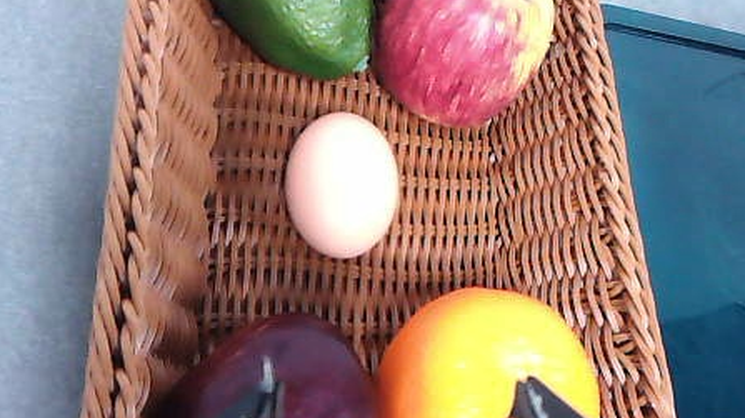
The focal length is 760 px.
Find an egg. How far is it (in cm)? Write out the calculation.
Location: (342, 175)
Edge pixels: (341, 112), (341, 257)
Span in the image = 257 - 112 = 145 px
Actual span ≈ 5.7 cm
Depth = focal length * actual span / span in the image = 760 * 5.7 / 145 = 29.9 cm
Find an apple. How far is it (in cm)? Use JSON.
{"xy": [469, 17], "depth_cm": 29.0}
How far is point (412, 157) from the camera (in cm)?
34.1
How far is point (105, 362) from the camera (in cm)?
21.4
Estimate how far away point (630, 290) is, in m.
0.288
